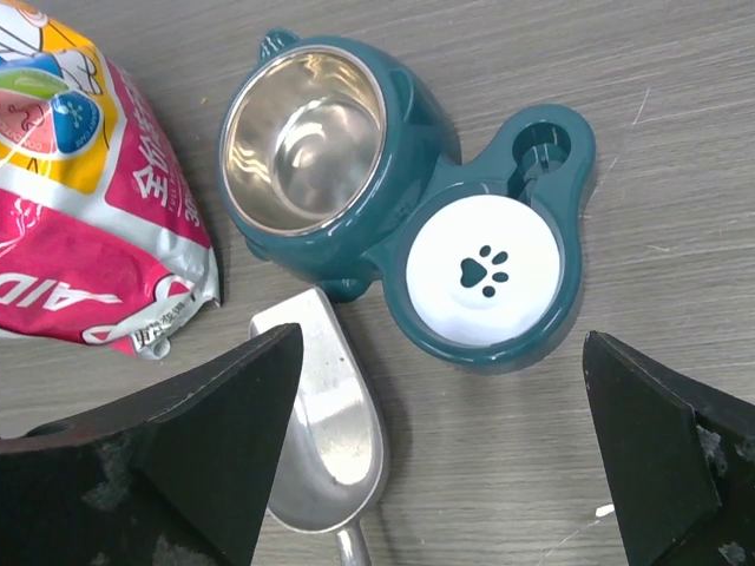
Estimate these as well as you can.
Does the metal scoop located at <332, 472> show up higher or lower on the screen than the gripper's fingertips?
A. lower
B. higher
A.
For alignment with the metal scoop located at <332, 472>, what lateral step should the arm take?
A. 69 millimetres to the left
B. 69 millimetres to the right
A.
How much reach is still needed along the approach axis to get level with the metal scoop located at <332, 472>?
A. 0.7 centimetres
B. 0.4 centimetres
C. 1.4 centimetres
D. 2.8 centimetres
D.
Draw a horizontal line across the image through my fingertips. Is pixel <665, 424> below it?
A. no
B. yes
B.
